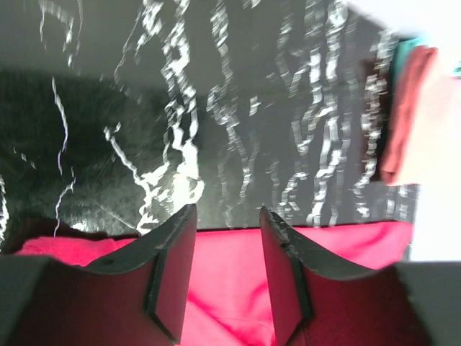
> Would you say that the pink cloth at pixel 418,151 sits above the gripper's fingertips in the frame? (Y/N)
Y.
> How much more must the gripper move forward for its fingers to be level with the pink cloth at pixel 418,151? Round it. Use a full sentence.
To be level with the pink cloth at pixel 418,151, the gripper must still advance 24 centimeters.
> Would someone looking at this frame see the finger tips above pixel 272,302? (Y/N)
Y.
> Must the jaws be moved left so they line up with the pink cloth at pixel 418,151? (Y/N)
N
